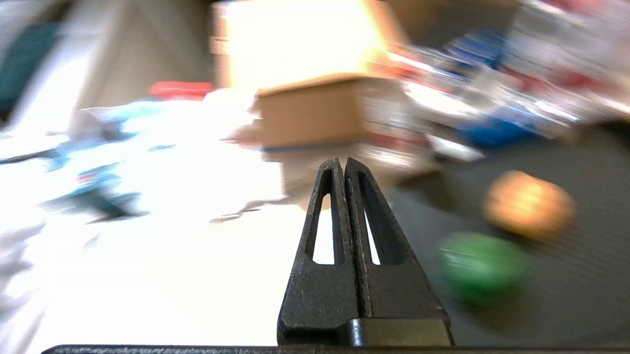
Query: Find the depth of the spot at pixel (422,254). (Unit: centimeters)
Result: 46.0 centimeters.
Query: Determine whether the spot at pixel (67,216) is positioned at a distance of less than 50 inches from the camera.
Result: Yep.
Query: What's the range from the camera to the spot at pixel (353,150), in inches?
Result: 23.1 inches.
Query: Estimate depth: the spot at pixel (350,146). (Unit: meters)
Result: 0.590 meters.
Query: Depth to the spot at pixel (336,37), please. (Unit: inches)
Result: 20.8 inches.
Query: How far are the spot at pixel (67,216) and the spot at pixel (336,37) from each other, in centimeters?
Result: 66.2 centimeters.
